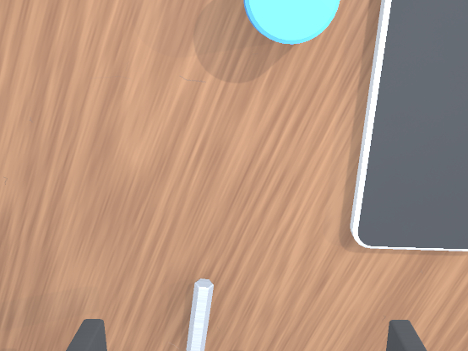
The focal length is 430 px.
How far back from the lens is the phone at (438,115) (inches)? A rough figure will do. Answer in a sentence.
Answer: The camera sees the phone at (438,115) at a depth of 7 inches.
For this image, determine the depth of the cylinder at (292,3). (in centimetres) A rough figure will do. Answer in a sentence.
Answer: In camera coordinates, the cylinder at (292,3) has a depth of 16 centimetres.
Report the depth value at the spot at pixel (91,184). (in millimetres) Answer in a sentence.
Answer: The z-distance from the camera to the spot at pixel (91,184) is 206 millimetres.
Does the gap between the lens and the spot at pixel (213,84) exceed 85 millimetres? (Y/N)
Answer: Y
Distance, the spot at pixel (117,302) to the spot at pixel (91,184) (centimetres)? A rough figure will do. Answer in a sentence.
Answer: As the crow flies, the spot at pixel (117,302) to the spot at pixel (91,184) is 7 centimetres.
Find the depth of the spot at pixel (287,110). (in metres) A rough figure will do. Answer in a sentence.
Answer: The spot at pixel (287,110) sits 0.19 metres from the camera.
